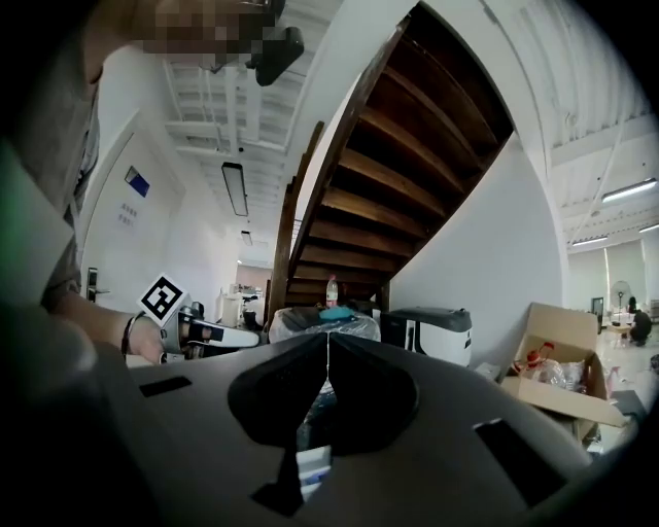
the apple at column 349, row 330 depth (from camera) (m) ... Apple not found
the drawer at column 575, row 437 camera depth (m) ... Can't see any drawer
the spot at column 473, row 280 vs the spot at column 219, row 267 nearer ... spot at column 473, row 280
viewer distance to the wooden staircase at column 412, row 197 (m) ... 1.0
